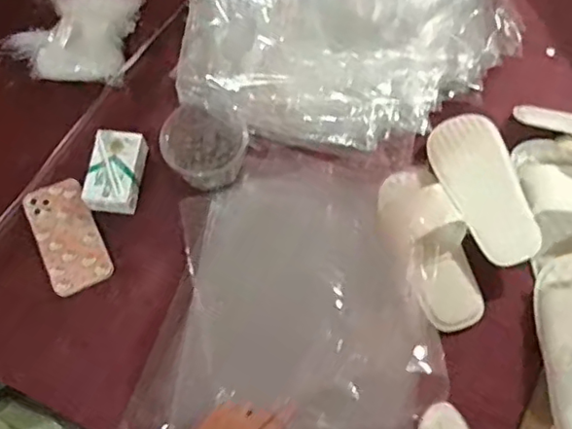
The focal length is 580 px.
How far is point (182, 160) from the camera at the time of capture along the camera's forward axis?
0.792m

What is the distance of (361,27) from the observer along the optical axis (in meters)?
0.898

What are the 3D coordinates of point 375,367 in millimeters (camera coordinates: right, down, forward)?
(106, 181, 678)

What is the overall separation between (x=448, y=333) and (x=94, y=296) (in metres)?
0.468

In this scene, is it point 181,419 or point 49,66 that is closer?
point 181,419

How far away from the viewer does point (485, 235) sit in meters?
0.742

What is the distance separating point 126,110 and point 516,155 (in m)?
0.562

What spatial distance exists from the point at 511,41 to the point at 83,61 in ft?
2.051

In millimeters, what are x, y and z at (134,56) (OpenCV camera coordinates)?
(-229, -237, 893)

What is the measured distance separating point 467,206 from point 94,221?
49.7 cm

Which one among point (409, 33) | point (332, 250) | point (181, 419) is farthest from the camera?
point (409, 33)

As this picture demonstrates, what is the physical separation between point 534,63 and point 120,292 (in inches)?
27.03

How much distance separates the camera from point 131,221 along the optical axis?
801 millimetres

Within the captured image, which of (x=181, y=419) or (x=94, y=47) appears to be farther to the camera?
(x=94, y=47)

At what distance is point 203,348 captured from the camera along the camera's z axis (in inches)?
28.29

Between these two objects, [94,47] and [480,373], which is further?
[94,47]

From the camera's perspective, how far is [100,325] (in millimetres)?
770

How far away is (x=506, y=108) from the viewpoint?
2.777 ft

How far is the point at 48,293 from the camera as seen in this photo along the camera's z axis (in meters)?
0.771

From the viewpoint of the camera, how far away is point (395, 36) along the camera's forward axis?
886mm

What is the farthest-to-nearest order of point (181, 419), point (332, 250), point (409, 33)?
point (409, 33) > point (332, 250) > point (181, 419)

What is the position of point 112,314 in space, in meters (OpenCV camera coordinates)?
(-0.233, 0.135, 0.773)

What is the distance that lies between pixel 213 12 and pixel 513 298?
55.4 cm
